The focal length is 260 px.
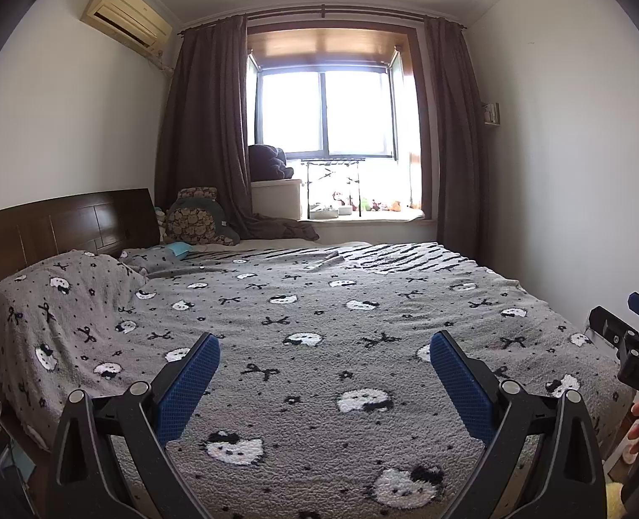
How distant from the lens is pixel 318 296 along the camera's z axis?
851mm

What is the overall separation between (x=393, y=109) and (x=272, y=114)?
124.5 centimetres

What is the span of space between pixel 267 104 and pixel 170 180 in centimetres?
131.1

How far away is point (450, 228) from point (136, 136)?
2413 mm

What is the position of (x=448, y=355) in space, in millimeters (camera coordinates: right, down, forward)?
(52, 39, 91)

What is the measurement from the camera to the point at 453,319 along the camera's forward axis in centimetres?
63.3

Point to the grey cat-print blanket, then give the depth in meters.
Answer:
(326, 318), 0.707 meters

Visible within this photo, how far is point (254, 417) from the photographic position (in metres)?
0.372

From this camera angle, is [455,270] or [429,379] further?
[455,270]

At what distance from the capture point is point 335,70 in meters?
2.202

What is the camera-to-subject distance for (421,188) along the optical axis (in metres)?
1.881

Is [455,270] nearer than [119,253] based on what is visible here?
Yes

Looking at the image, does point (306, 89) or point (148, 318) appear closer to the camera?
point (148, 318)

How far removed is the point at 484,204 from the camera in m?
1.672

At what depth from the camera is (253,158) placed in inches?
70.45

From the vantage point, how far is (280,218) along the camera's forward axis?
1.908 meters

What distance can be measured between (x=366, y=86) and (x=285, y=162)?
127.9 cm

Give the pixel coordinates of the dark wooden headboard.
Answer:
(74,225)

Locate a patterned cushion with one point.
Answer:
(191, 222)

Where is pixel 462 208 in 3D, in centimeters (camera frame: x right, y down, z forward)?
(105.2, -37.8, 168.3)
